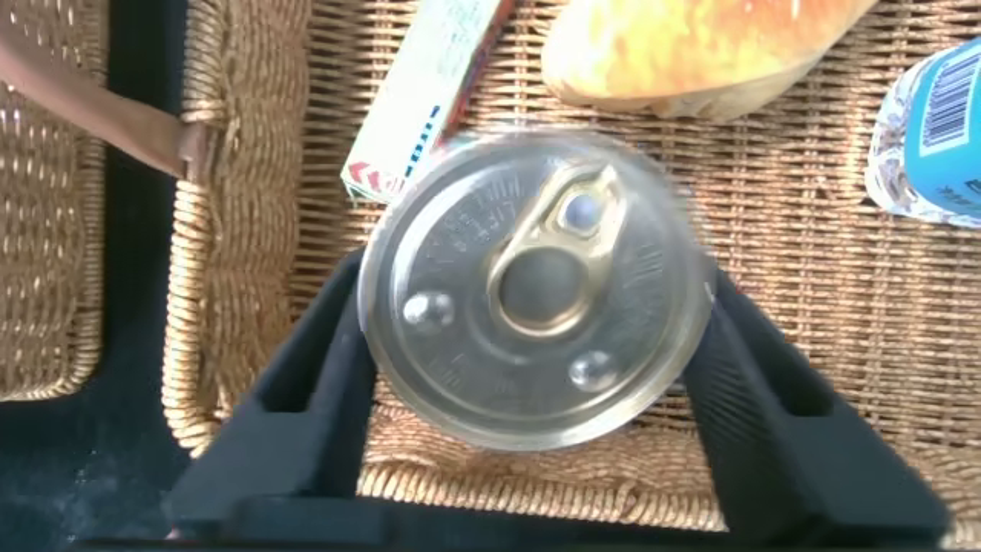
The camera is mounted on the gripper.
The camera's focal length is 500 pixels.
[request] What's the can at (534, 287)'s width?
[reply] about 2.6 inches
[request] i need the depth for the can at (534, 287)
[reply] about 3.7 inches
